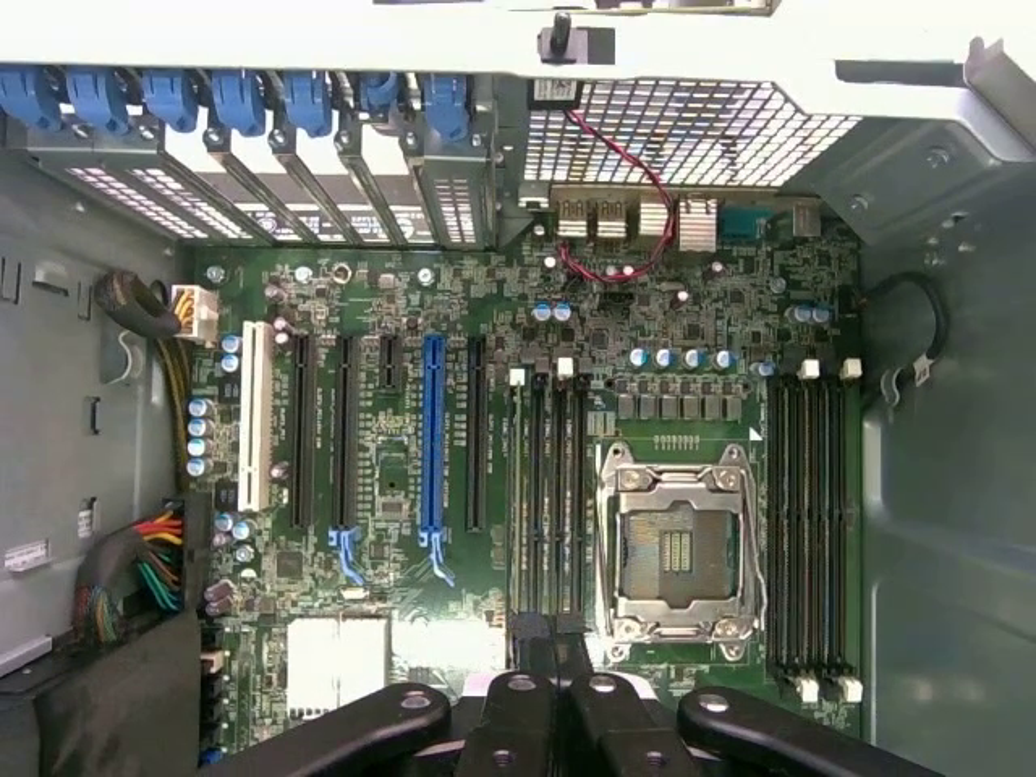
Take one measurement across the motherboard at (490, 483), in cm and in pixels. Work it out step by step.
Real size ≈ 30.9 cm
Edge pixels: (213, 492), (859, 473)
Size in the image = √((859 - 213)² + (492 - 473)²) = 646 px
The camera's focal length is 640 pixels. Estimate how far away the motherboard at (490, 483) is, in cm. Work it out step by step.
Depth = focal length × real size / size in the image = 640 × 30.9 / 646 = 30.6 cm
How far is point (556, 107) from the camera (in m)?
0.182
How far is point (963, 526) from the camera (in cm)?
24.5
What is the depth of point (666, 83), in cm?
19.1
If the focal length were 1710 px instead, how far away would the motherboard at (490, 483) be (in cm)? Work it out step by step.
Depth = focal length × real size / size in the image = 1710 × 30.9 / 646 = 81.8 cm
